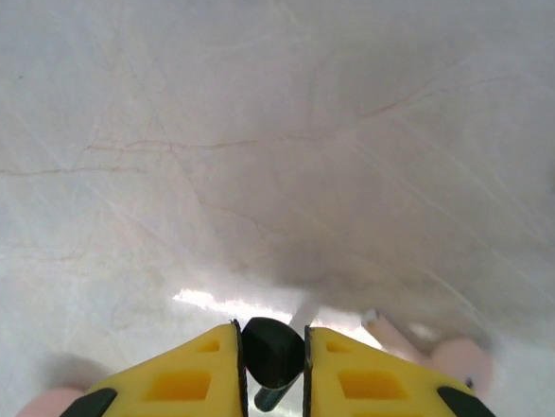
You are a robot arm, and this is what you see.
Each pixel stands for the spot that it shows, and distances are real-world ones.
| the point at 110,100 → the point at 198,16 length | 1.4 inches |
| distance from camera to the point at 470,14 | 3.0 inches |
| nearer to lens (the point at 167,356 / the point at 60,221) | The point at 167,356 |
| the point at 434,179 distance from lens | 3.4 inches |
